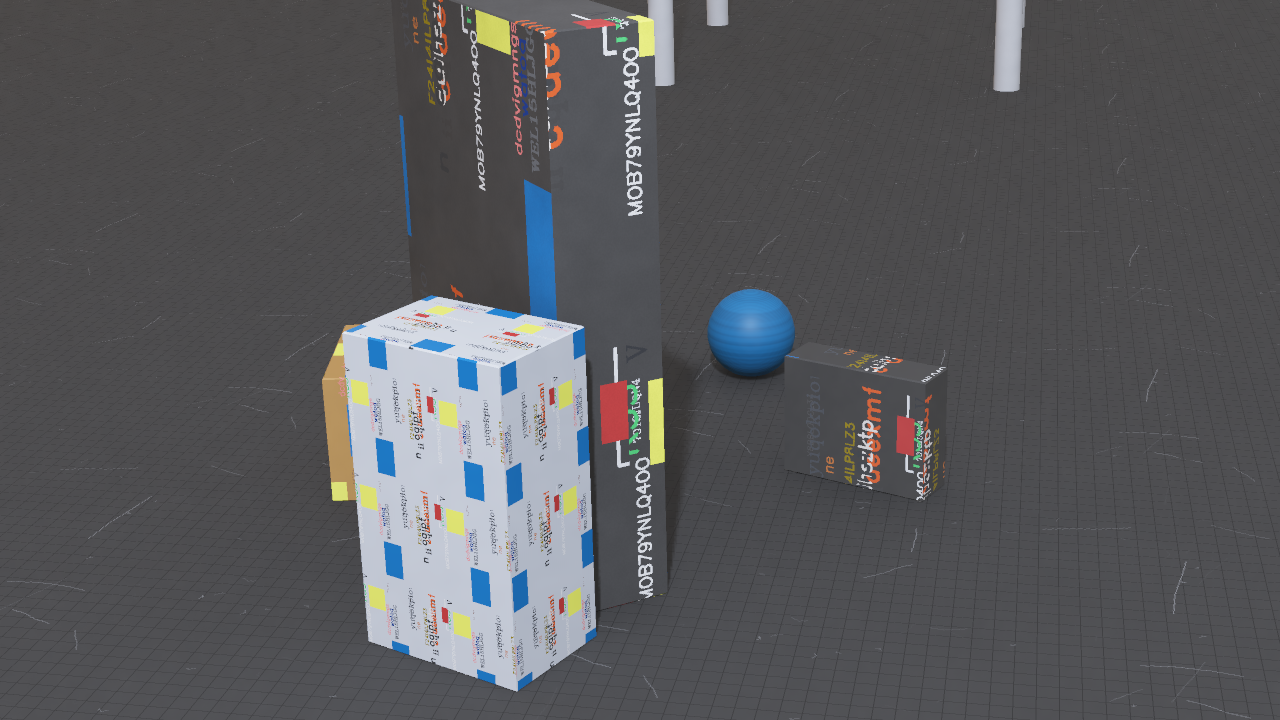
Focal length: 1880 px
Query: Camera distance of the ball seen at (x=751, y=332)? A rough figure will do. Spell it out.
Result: One hundred nineteen centimetres.
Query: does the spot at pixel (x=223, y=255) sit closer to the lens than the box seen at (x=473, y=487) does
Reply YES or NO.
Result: NO.
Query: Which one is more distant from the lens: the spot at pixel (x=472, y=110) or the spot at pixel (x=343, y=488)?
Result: The spot at pixel (x=343, y=488).
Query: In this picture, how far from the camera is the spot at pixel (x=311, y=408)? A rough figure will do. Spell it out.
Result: One hundred nineteen centimetres.
